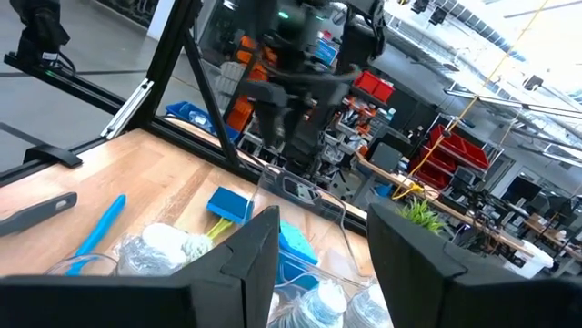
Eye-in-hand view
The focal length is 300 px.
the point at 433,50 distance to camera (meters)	4.18
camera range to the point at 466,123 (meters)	4.77
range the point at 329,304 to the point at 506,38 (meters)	4.62
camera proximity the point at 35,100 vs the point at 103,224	point at 103,224
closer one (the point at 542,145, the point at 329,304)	point at 329,304
